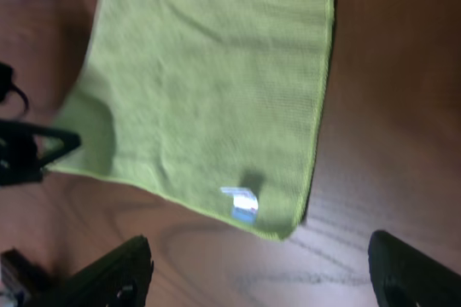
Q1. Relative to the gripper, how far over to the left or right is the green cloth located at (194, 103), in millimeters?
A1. 50 millimeters left.

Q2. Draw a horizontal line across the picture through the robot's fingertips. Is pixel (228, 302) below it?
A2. Yes.

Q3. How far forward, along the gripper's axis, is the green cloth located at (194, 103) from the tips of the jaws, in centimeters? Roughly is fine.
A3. Around 15 centimeters.

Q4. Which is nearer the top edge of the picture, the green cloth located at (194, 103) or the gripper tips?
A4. The green cloth located at (194, 103).

